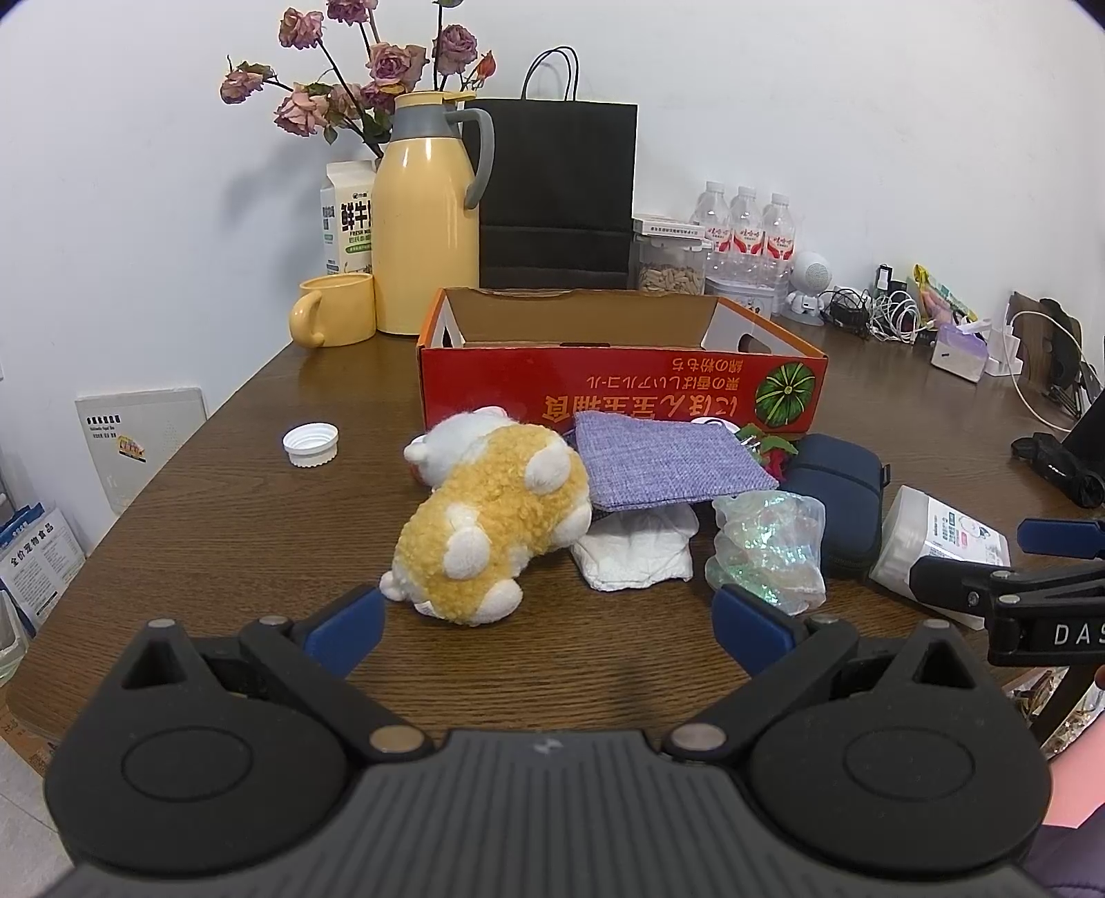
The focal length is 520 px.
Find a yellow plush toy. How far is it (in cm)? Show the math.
Location: (512, 497)
Edges: (471, 625), (510, 420)
Apparent span = √((510 − 471)² + (625 − 420)²) = 209 px
True span ≈ 9.4 cm
Distance from the camera = focal length × true span ÷ apparent span = 520 × 9.4 ÷ 209 = 23.4 cm
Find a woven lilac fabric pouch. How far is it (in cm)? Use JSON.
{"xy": [639, 463], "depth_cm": 27.2}
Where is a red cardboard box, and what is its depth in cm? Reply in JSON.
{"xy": [546, 356], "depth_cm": 34.5}
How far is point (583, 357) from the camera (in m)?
0.349
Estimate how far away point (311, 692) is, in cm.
6.8
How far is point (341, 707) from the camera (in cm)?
6.5
